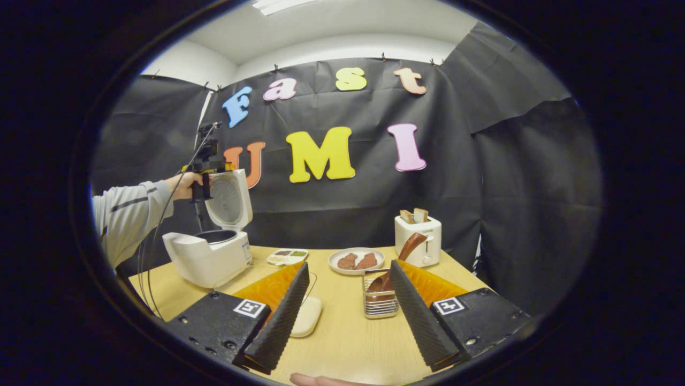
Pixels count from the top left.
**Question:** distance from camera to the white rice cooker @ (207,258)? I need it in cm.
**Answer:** 32 centimeters

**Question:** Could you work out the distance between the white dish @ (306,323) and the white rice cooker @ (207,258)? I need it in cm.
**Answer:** 31 centimeters

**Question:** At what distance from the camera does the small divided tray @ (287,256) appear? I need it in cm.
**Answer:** 63 centimeters

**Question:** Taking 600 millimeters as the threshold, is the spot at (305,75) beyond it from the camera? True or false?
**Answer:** true

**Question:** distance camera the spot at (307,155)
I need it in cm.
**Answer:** 88 centimeters

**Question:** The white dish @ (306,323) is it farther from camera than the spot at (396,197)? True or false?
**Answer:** false

